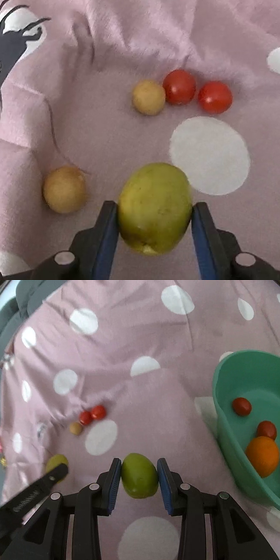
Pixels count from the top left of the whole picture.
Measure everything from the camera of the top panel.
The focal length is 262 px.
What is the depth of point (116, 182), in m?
0.17
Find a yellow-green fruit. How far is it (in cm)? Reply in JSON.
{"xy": [154, 207], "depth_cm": 10.5}
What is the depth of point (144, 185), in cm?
11.1
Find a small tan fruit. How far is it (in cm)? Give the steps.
Position in the image: (148, 96)
Edges: (148, 79), (148, 115)
Size in the image = 115 - 79 = 36 px
Real size: about 2.7 cm
Distance from the camera = focal length * real size / size in the image = 262 * 2.7 / 36 = 19.7 cm
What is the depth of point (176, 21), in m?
0.21
